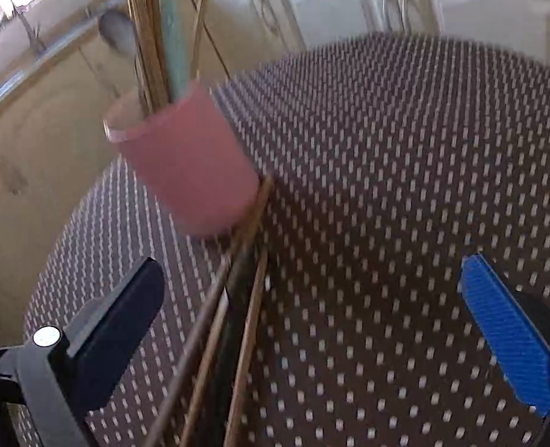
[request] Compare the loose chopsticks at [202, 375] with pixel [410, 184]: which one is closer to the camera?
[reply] The loose chopsticks at [202, 375] is closest.
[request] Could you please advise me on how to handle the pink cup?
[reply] Grip it gently around the sides and keep it upright so that the utensils inside don't spill out.
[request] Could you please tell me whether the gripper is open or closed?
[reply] The gripper is open, with its two fingers spread well apart.
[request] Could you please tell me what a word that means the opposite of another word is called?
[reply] It is called an antonym.
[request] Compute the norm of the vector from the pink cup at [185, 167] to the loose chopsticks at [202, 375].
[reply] It comes to 13.7 cm.
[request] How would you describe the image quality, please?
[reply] Slightly blurry, with soft detail.
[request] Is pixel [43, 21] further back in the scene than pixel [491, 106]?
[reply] yes
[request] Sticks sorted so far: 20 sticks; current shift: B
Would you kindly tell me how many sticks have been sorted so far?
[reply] So far, 20 sticks have been sorted.
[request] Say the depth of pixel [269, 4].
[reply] Close to 88.4 cm.
